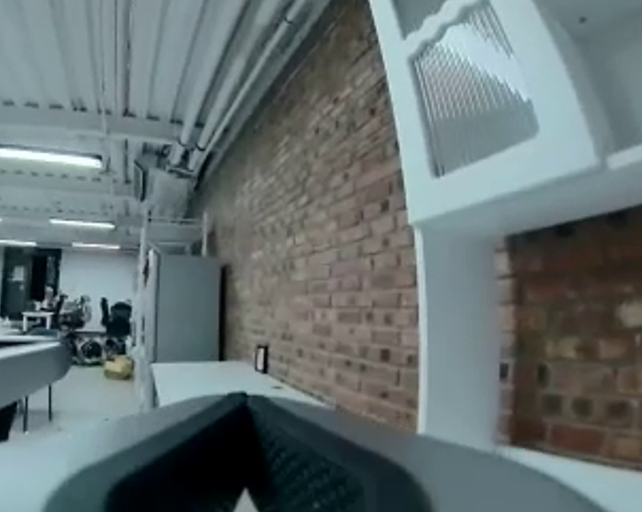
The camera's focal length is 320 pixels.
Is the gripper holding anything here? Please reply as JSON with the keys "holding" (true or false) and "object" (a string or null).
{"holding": false, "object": null}
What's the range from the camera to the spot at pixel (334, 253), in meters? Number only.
1.31
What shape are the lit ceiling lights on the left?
They are long, thin and straight, like bars.
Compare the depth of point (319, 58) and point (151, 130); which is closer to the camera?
point (319, 58)
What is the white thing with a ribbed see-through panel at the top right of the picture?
It is a white cabinet with a ribbed glass-like panel in its door.
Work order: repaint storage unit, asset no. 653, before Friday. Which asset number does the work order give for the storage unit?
The work order gives asset number 653.
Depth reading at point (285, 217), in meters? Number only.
1.70
